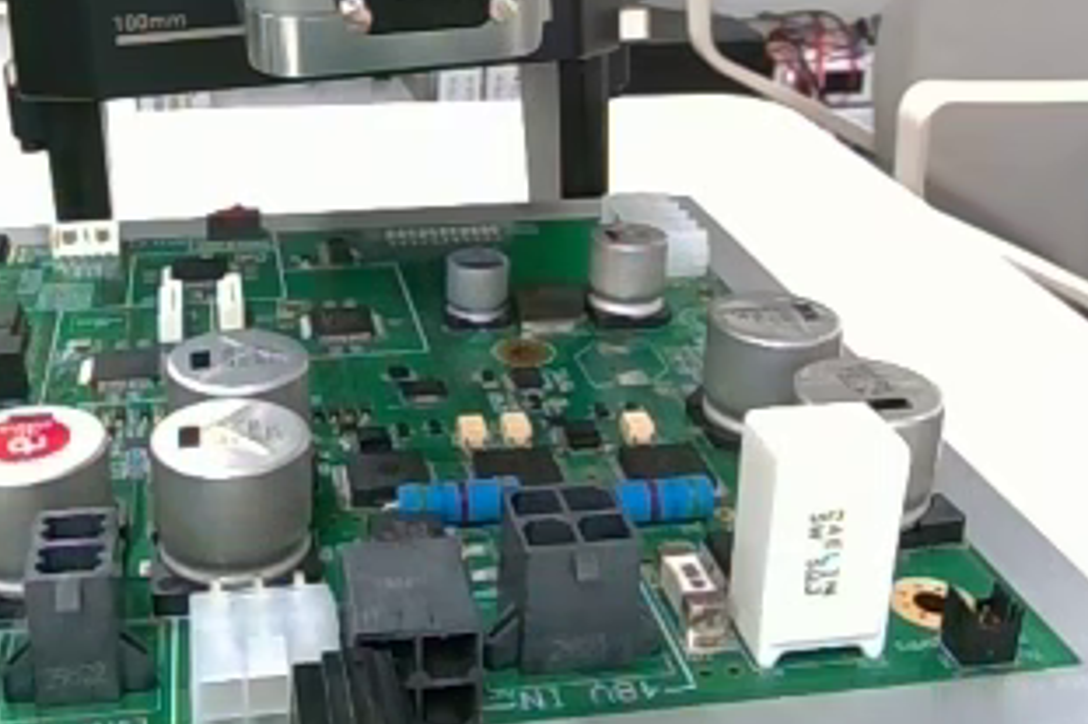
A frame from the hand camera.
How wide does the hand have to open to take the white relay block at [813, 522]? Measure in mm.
I'd put it at 18 mm.
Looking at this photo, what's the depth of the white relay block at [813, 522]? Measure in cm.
About 15 cm from the camera.
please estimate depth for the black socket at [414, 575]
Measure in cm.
Maybe 15 cm.
